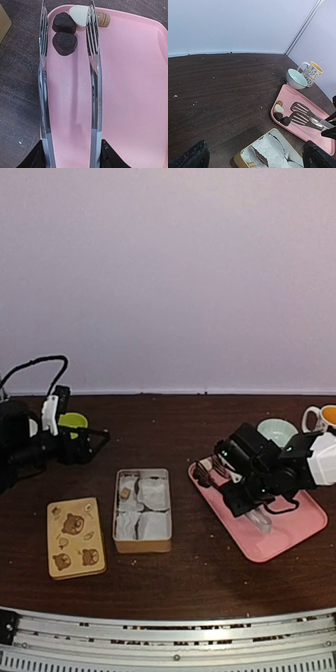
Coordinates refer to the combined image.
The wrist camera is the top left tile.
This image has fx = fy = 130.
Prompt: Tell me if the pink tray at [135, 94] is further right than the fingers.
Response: yes

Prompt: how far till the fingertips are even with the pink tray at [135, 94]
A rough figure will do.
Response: Around 8 cm to go.

